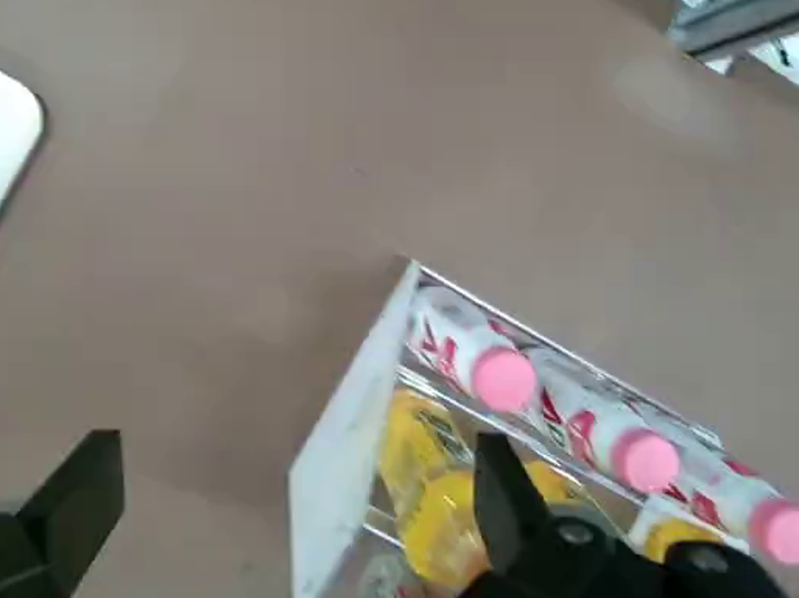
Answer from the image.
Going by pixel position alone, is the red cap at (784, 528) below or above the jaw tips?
Below.
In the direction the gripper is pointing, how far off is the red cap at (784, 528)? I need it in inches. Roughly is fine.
9 inches.
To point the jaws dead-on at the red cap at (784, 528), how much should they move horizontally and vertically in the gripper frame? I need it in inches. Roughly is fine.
Right 12 inches; down 7 inches.
